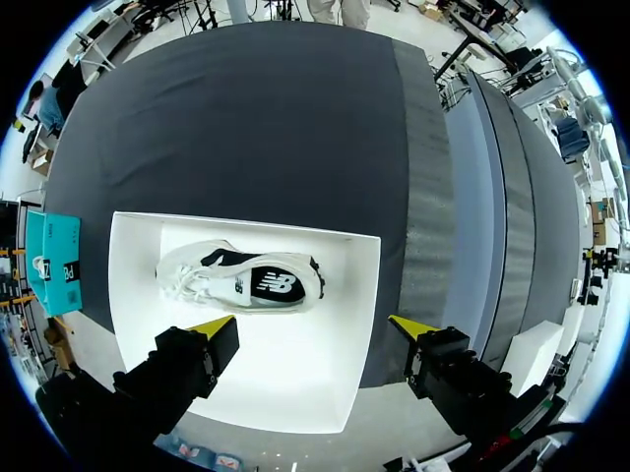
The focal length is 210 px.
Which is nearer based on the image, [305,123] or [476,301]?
[305,123]

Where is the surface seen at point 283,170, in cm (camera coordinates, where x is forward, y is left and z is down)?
(35.7, 5.3, -12.7)

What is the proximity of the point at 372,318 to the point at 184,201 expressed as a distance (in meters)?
0.379

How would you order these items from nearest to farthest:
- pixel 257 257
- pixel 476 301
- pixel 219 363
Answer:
pixel 219 363, pixel 257 257, pixel 476 301

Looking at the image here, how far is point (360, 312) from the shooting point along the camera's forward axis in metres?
0.255

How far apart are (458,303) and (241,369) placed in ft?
2.075

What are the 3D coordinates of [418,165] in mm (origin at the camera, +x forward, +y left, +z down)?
(378, -222, -159)

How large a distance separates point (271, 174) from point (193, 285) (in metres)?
0.229

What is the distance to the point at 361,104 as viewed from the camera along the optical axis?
37.0 cm

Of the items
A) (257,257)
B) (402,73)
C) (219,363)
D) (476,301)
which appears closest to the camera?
(219,363)

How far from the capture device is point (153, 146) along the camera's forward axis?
0.337 meters

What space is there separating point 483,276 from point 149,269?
856 millimetres

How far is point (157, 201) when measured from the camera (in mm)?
338

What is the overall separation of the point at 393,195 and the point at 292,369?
389 mm

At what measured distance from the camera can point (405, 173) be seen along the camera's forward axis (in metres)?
0.374

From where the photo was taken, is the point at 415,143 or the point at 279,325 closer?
the point at 279,325

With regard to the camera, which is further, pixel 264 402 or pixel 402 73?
pixel 402 73

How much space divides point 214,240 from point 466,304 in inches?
27.97

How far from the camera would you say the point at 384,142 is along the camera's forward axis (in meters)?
0.372

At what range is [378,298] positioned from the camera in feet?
1.205

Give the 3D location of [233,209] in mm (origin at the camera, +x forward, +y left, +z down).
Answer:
(350, 142, -56)

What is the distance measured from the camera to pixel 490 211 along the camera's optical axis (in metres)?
0.474

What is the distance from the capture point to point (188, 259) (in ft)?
0.944
